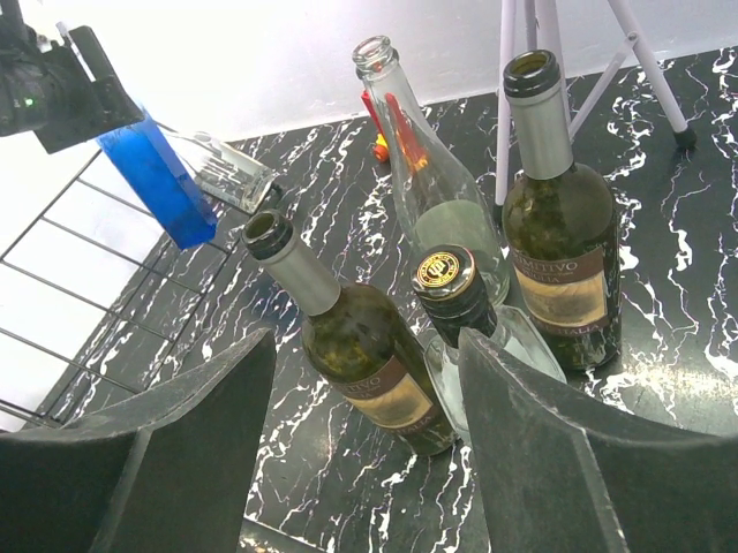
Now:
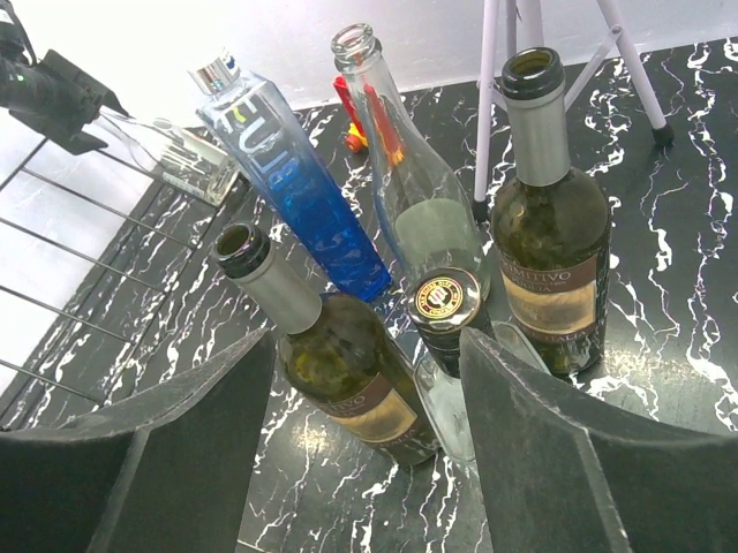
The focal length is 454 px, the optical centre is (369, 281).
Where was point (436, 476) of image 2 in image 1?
[453, 467]
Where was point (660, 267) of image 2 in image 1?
[679, 267]
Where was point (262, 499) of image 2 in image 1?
[286, 486]
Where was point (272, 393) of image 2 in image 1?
[298, 387]
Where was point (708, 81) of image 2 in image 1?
[733, 85]
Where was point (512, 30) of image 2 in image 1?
[533, 40]
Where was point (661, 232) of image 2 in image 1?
[681, 232]
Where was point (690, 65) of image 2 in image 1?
[715, 69]
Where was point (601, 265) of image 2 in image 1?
[612, 260]
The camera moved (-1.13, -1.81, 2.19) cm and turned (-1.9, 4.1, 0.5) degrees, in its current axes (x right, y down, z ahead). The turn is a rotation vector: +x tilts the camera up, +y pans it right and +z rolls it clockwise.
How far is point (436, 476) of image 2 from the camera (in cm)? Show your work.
In image 1: (453, 467)
Lens distortion: small
With the camera's turn undone = (453, 467) rotated by (1.9, -4.1, -0.5) degrees = (420, 447)
Shift in y = 447 - 476 = -29 px
Pixels from centre = 447 - 281 = 166 px
Depth = (focal length * move down - pixels from centre * move ahead) / shift = (454 * (-1.81) - 166 * 2.19) / (-29) = (-821.74 - 363.54) / (-29) = -1185.28 / (-29) = 40.9 cm
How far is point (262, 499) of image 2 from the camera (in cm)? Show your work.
In image 1: (286, 486)
Lens distortion: small
With the camera's turn undone = (286, 486) rotated by (1.9, -4.1, -0.5) degrees = (255, 472)
Shift in y = 472 - 499 = -27 px
Pixels from centre = 472 - 281 = 191 px
Depth = (focal length * move down - pixels from centre * move ahead) / shift = (454 * (-1.81) - 191 * 2.19) / (-27) = (-821.74 - 418.29) / (-27) = -1240.03 / (-27) = 45.9 cm
